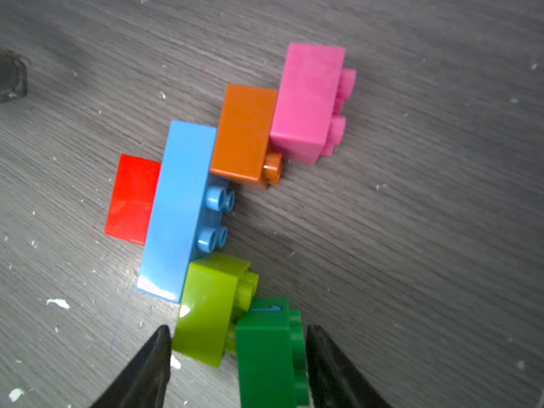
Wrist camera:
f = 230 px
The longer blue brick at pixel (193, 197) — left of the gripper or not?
yep
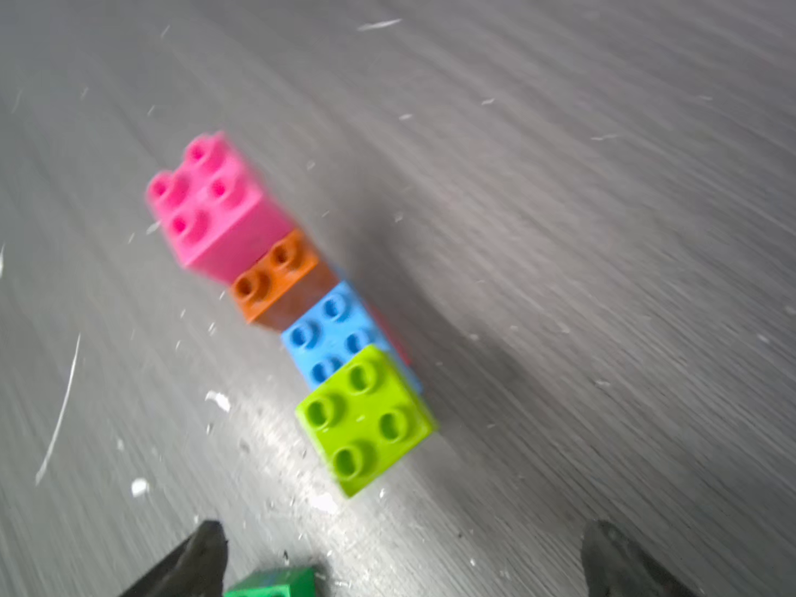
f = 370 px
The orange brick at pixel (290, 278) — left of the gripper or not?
yep
